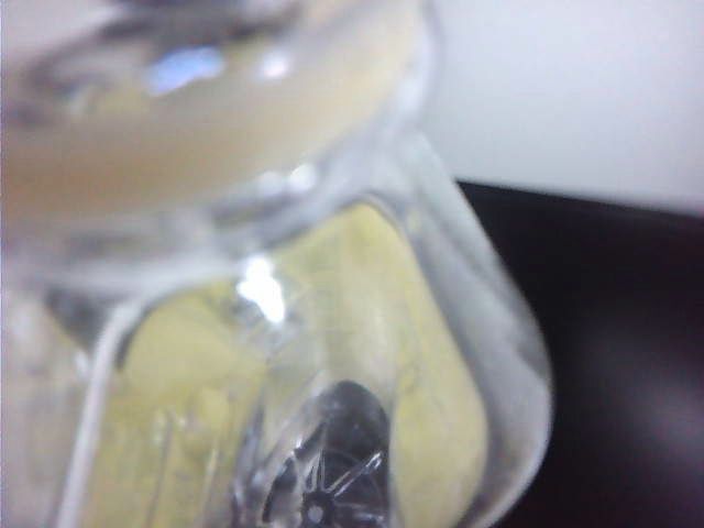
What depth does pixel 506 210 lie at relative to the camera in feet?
0.724

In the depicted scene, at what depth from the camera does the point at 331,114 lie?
0.380m

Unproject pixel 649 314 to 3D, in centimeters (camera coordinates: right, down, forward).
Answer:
(11.9, 2.1, 20.6)

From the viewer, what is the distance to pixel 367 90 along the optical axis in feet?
1.255

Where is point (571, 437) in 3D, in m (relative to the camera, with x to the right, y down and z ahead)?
(0.092, 0.075, 0.216)

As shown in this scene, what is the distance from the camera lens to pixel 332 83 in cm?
38.1

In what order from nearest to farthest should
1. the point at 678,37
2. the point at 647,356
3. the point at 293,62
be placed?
the point at 647,356 → the point at 678,37 → the point at 293,62

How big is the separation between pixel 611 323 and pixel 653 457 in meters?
0.057

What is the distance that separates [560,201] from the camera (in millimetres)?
214

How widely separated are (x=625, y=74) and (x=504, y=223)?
0.128 m

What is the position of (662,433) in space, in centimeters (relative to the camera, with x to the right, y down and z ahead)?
(12.5, 7.1, 20.6)

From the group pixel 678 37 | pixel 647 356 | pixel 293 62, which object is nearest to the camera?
pixel 647 356

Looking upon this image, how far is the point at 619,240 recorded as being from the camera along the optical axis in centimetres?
20.9

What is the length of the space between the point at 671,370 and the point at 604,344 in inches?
1.05

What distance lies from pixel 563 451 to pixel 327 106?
28.1 centimetres

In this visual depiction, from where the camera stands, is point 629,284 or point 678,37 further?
point 678,37

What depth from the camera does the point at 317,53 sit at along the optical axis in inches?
14.92

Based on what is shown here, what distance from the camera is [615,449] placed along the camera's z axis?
21.1cm

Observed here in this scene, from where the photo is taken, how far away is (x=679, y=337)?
20.3 cm

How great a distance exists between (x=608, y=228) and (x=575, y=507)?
0.394ft

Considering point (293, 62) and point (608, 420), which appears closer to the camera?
point (608, 420)

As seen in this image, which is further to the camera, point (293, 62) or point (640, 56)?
point (293, 62)

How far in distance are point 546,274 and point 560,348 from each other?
3.2 centimetres
